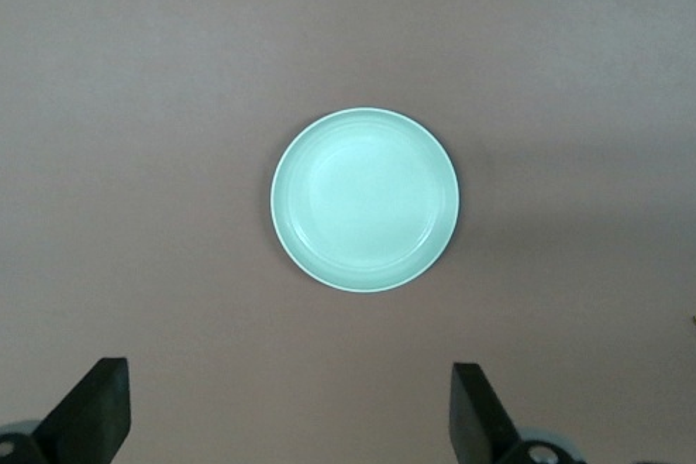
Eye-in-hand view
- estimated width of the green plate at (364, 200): 20.1 centimeters
